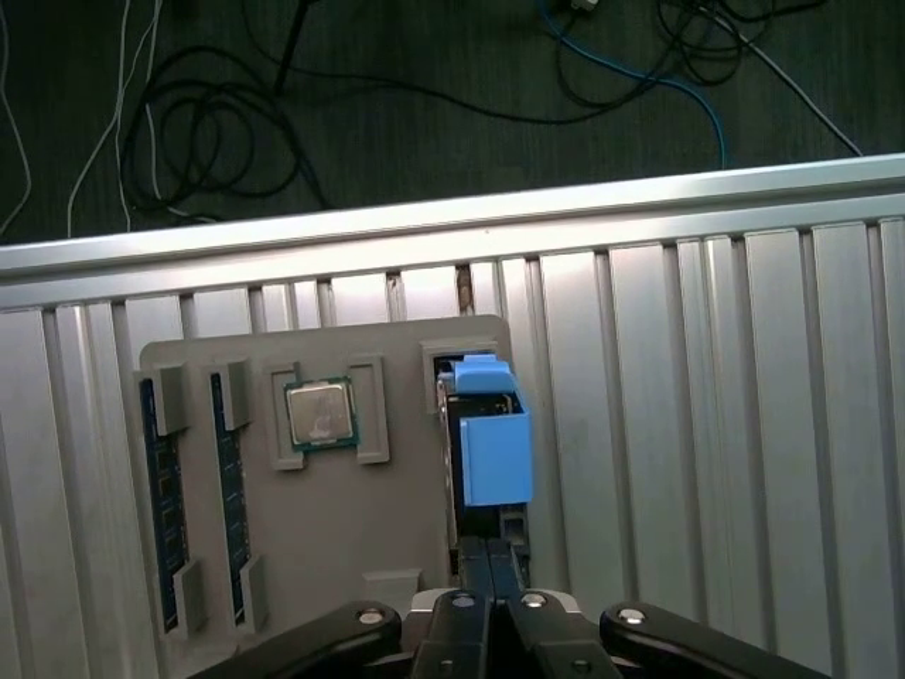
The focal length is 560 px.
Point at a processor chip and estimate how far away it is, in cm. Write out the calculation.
Pixel: (321, 413)
Edge pixels: (289, 419), (352, 410)
Size in the image = sqrt((352 - 289)**2 + (419 - 410)**2) = 64 px
Real size ~ 3.4 cm
Distance from the camera = focal length * real size / size in the image = 560 * 3.4 / 64 = 29.8 cm
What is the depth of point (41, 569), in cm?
32.3
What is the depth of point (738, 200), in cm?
32.0
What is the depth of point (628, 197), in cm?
31.7
